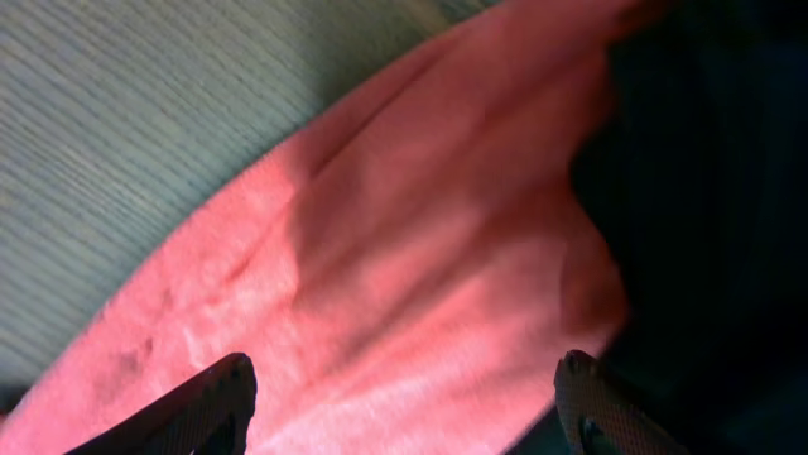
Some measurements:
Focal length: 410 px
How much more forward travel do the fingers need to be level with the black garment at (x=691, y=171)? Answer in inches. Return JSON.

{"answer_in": 1.2}

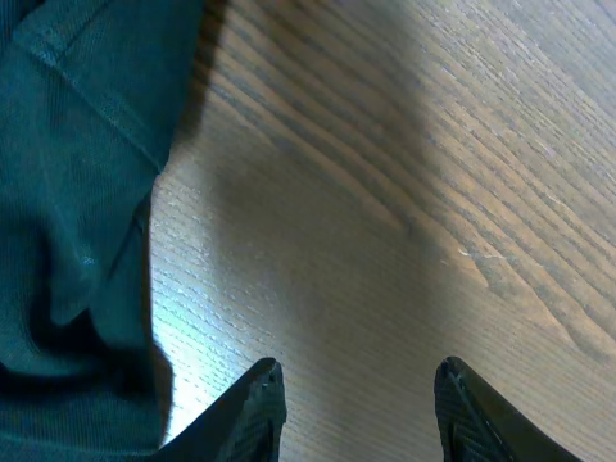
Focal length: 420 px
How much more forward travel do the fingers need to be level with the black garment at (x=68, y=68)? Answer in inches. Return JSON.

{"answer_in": 2.5}

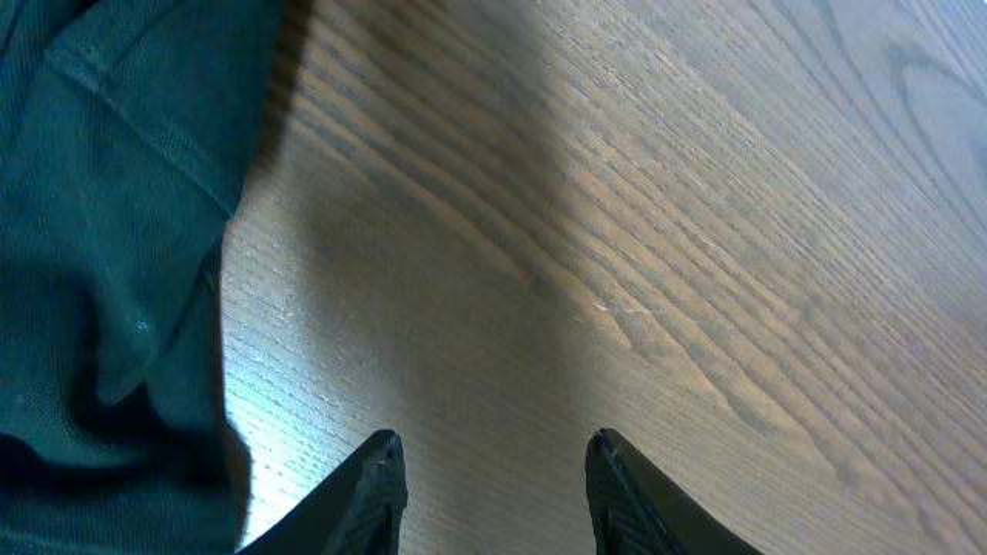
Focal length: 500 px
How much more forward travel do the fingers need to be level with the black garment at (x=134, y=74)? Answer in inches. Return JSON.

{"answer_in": 2.5}

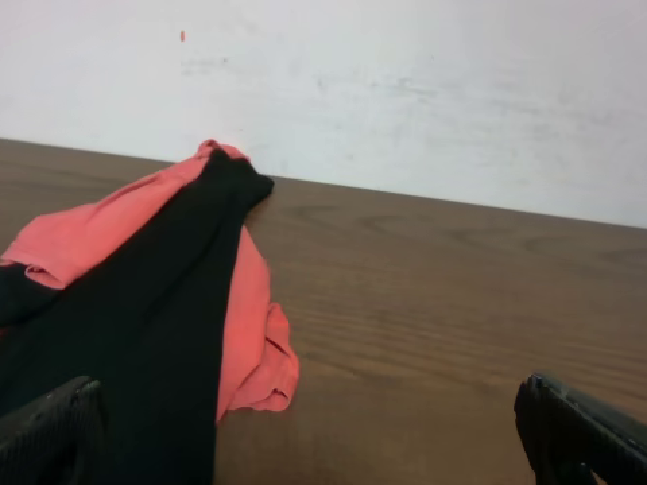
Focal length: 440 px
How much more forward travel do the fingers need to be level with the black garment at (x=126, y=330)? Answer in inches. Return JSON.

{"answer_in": 6.8}

